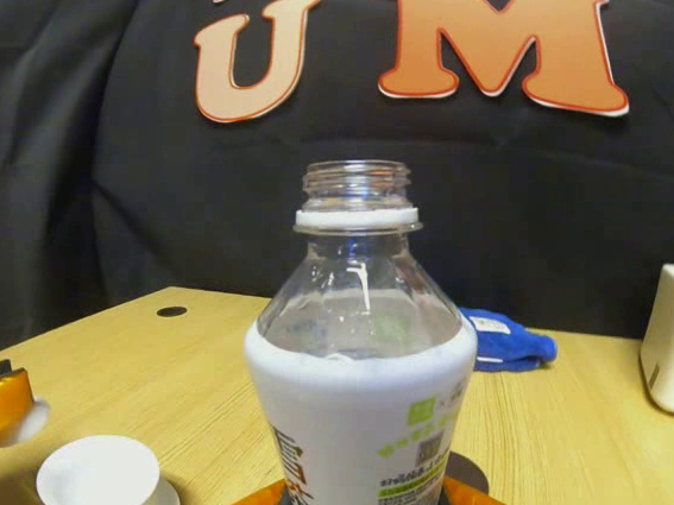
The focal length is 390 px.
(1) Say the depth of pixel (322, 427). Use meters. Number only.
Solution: 0.071
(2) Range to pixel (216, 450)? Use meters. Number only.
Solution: 0.193
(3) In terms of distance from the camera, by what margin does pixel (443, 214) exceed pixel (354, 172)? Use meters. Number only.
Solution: 0.329
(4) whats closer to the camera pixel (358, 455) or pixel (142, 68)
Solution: pixel (358, 455)
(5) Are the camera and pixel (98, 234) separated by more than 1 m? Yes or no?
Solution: No.
